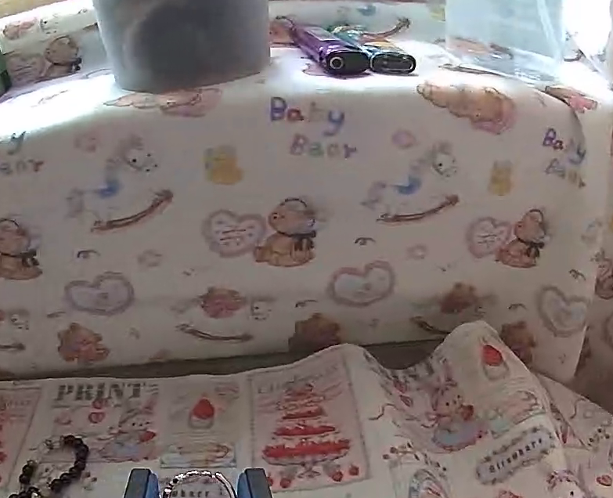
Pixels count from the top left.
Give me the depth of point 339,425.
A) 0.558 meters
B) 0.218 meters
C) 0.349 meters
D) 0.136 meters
B
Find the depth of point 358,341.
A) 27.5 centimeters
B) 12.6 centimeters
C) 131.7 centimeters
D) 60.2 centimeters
A
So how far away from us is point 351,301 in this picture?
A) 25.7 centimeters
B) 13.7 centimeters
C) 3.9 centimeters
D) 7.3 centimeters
A
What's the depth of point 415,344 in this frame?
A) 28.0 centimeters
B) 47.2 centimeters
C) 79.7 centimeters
A
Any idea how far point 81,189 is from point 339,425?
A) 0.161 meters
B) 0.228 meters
A
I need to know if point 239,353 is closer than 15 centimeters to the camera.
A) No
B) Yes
A
